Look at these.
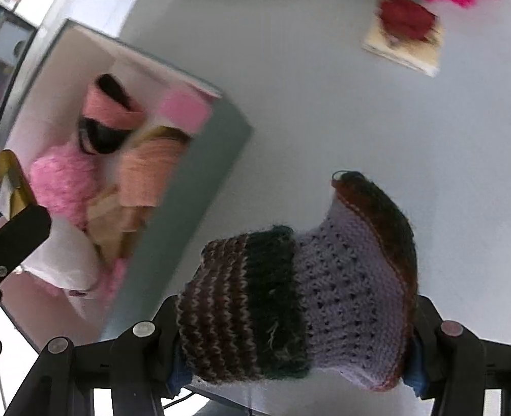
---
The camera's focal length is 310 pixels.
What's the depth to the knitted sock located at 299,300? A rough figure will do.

8 cm or so.

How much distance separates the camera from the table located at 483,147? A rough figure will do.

Somewhere near 23 cm.

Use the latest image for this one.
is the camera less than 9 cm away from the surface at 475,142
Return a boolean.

False

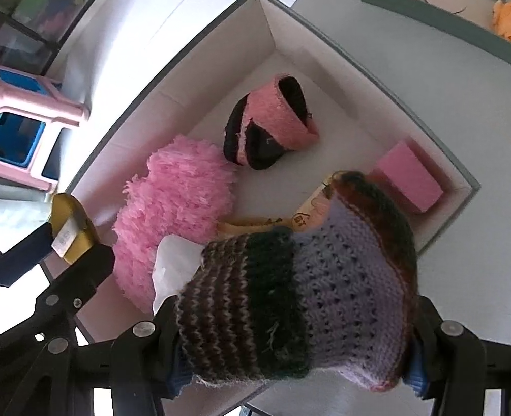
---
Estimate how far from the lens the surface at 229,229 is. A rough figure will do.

That's 25 cm.

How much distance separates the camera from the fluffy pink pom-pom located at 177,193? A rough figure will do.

Around 23 cm.

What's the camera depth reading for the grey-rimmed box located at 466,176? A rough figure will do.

Approximately 16 cm.

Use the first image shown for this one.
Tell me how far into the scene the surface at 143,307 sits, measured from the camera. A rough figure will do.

That's 25 cm.

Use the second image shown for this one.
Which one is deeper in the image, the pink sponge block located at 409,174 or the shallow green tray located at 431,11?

The shallow green tray sits farther back.

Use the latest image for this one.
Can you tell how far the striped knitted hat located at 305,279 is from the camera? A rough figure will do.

Close to 8 cm.

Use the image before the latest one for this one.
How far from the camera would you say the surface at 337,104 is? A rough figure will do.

Roughly 27 cm.

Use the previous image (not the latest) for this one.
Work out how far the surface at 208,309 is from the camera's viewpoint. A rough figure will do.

Estimated at 8 cm.

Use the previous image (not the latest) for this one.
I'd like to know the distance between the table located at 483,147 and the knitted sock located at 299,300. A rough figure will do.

About 27 cm.

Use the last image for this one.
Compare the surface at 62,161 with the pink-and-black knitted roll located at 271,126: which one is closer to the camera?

The pink-and-black knitted roll located at 271,126, it seems.

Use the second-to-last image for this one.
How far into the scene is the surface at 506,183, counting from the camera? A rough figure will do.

23 cm from the camera.

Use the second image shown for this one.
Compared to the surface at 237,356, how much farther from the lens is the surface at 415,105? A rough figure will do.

Around 17 cm deeper.

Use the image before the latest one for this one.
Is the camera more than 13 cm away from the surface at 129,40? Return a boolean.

True

